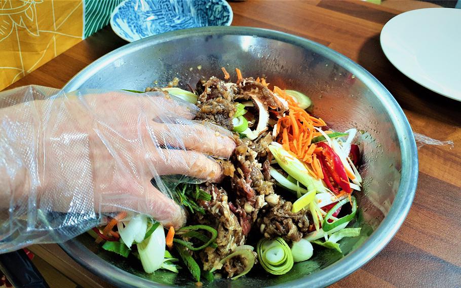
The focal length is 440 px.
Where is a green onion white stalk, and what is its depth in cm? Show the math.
Position in the image: (152, 250)
Opposite edges: (147, 272), (159, 225)
Apparent size = sqrt((159 - 147)**2 + (272 - 225)**2) = 49 px
Actual size ~ 4.0 cm
Distance = focal length * actual size / apparent size = 440 * 4.0 / 49 = 35.9 cm
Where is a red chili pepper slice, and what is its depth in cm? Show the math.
Position in the image: (333, 169)
Opposite edges: (320, 142), (346, 192)
Apparent size = sqrt((346 - 320)**2 + (192 - 142)**2) = 56 px
Actual size ~ 5.5 cm
Distance = focal length * actual size / apparent size = 440 * 5.5 / 56 = 43.2 cm
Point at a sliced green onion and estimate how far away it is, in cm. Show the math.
Position in the image: (296, 168)
Opposite edges: (269, 145), (325, 191)
Apparent size = sqrt((325 - 269)**2 + (191 - 145)**2) = 72 px
Actual size ~ 6.9 cm
Distance = focal length * actual size / apparent size = 440 * 6.9 / 72 = 42.2 cm
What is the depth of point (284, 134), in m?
0.443
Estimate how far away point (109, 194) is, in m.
0.327
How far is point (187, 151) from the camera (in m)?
0.360
